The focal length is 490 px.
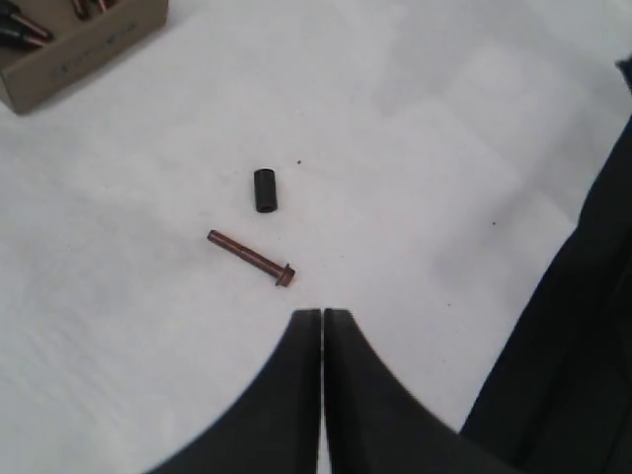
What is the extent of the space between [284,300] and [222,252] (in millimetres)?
60

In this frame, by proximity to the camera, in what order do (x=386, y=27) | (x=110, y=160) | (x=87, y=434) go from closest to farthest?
1. (x=87, y=434)
2. (x=110, y=160)
3. (x=386, y=27)

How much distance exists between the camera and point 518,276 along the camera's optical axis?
446 millimetres

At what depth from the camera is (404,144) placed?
0.450 m

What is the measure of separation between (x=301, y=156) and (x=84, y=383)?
231mm

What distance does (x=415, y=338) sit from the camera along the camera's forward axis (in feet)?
1.296

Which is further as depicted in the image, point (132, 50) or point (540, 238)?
point (540, 238)

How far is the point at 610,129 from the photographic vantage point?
54.6cm

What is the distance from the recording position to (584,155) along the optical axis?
20.46 inches

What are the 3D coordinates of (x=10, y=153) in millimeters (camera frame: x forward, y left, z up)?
(345, 214, 44)

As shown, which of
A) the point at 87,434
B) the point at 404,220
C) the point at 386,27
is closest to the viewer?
the point at 87,434

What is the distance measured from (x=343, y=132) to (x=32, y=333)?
0.280 metres

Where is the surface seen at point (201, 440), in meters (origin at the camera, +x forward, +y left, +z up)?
(0.066, 0.015, -0.030)

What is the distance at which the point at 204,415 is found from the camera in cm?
33.1

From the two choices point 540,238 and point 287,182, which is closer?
point 287,182

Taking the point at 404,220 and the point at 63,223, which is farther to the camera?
the point at 404,220

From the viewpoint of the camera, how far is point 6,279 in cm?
32.1

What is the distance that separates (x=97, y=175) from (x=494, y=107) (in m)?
0.377

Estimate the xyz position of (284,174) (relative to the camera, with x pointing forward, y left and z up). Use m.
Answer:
(0.404, 0.026, 0.034)

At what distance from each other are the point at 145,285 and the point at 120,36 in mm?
188

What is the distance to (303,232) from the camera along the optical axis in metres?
0.393

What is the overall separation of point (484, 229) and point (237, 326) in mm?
241

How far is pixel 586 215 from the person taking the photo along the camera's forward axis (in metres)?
0.496
